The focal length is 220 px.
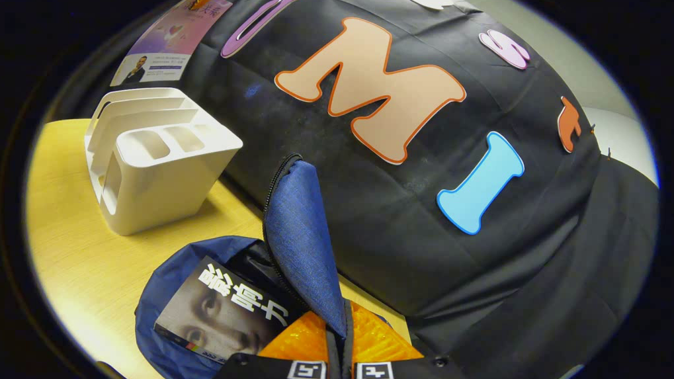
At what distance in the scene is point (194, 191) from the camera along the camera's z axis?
315 mm

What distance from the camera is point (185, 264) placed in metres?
0.19

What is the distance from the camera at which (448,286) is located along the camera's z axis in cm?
49.5

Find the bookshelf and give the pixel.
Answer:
(151, 162)

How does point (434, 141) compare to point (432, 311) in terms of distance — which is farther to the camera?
point (432, 311)

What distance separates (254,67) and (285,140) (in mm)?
256

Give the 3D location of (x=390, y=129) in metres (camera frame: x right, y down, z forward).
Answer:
(0.113, -0.147, 0.432)

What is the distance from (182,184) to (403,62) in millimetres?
501

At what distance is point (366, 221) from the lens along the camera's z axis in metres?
0.49

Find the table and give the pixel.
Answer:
(72, 249)

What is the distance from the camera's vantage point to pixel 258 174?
0.51 m

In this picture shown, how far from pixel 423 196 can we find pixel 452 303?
0.42 m

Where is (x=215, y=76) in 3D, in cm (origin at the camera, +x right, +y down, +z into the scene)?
(-35.3, -39.2, 46.8)

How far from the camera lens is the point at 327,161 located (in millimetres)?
472

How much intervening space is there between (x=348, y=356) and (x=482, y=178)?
0.51 m

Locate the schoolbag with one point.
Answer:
(158, 351)

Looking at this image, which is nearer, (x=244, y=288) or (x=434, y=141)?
(x=244, y=288)

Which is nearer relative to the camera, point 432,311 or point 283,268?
point 283,268

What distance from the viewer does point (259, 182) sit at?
51.3cm

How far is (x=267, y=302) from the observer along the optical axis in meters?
0.22
